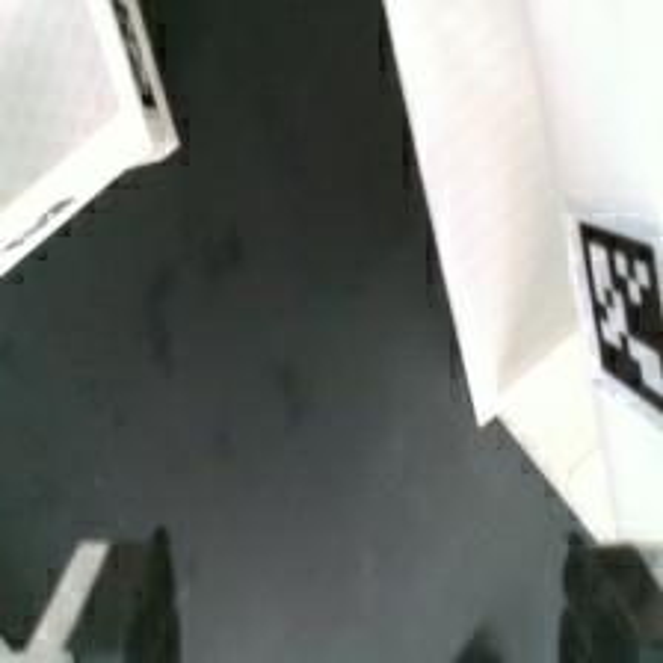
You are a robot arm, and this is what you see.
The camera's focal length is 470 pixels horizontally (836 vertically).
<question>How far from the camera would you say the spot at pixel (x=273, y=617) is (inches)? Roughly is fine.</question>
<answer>8</answer>
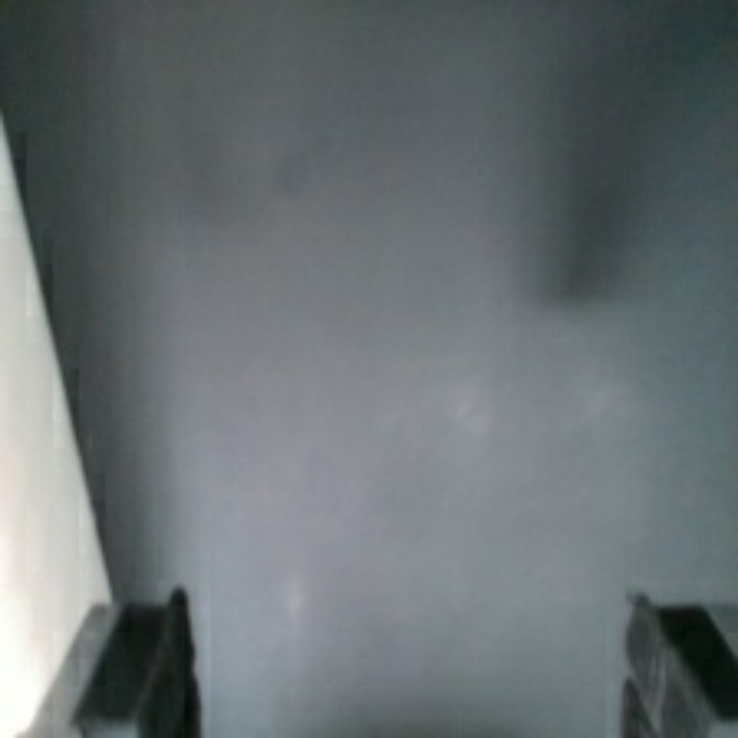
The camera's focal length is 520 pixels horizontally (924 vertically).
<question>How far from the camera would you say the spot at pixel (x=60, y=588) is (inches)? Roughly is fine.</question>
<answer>5</answer>
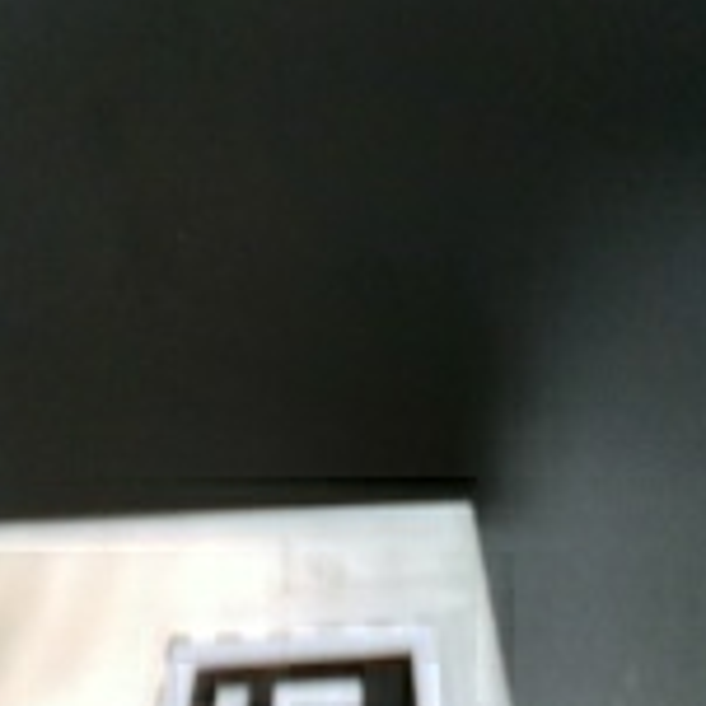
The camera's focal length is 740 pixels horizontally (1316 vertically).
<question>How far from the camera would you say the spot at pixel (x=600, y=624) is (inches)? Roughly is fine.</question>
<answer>4</answer>
